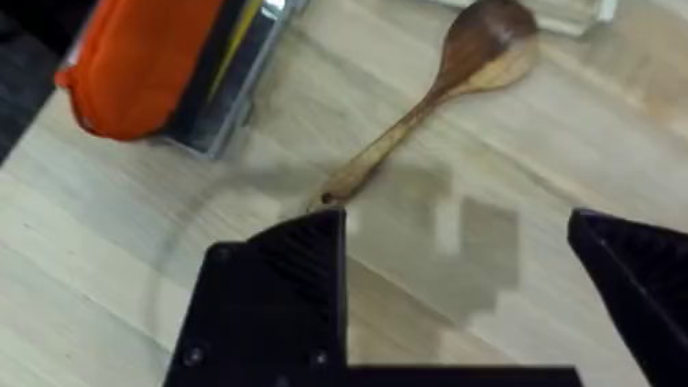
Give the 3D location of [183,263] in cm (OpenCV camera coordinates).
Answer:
(-12.8, 5.6, 40.0)

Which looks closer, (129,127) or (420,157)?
(129,127)

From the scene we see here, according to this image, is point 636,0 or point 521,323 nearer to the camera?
point 521,323

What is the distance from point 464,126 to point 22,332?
391mm

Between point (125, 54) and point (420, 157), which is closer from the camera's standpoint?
point (125, 54)

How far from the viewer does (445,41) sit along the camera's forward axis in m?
0.41

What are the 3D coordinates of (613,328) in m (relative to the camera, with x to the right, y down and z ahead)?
(0.211, 0.106, 0.390)

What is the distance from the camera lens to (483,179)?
0.41m

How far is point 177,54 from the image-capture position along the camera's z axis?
0.34 metres

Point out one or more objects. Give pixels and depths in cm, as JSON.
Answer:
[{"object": "spoon", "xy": [439, 92], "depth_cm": 40.6}]

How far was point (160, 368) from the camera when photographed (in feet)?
1.28

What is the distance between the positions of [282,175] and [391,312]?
0.14m

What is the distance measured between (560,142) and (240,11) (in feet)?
0.91

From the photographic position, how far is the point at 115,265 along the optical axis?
40.0 centimetres

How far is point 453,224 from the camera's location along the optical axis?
15.83 inches

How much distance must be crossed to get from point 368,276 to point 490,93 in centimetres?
18.3

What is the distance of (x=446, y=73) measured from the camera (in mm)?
408

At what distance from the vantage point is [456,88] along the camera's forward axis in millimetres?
406
